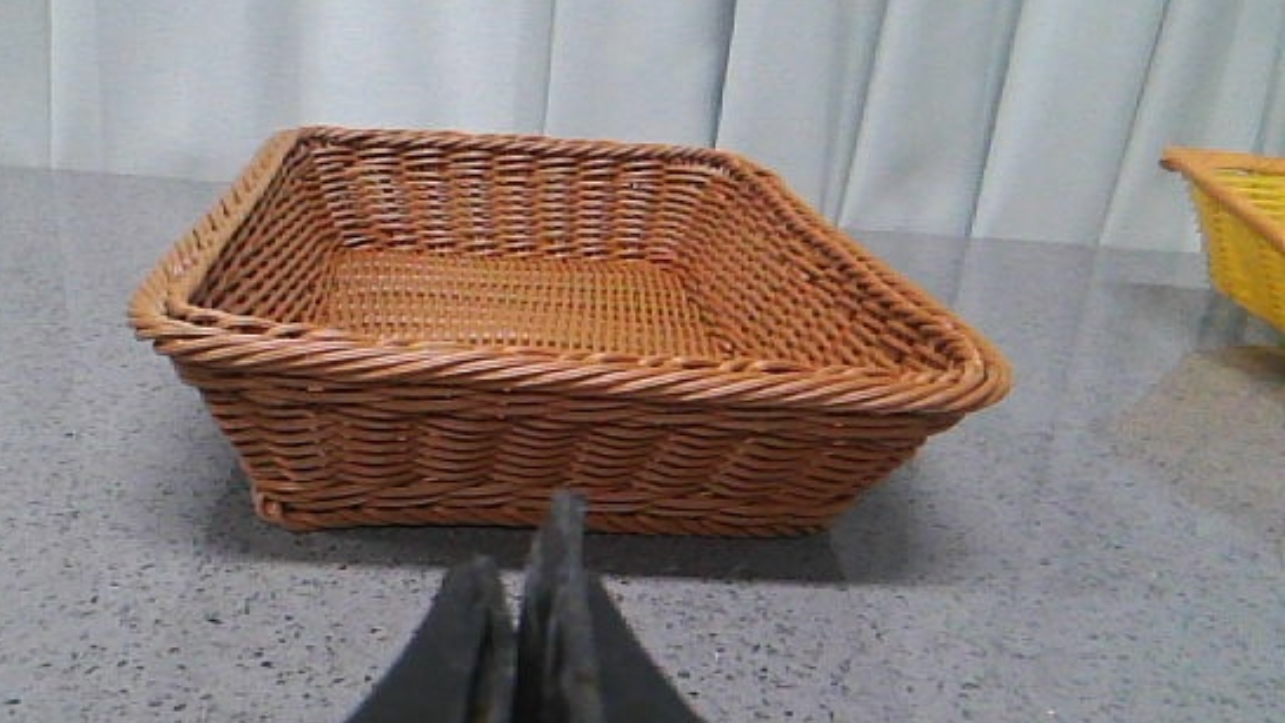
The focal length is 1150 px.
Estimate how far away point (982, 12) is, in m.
0.77
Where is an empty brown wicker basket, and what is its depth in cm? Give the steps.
Pixel: (556, 450)
Endpoints: (130, 324), (984, 338)
Size in the image = sqrt((984 - 130)**2 + (338 - 324)**2) = 854 px
Physical size ~ 23.9 cm
Depth = focal length * physical size / size in the image = 1150 * 23.9 / 854 = 32.2 cm
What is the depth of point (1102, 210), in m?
0.81
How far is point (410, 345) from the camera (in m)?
0.29
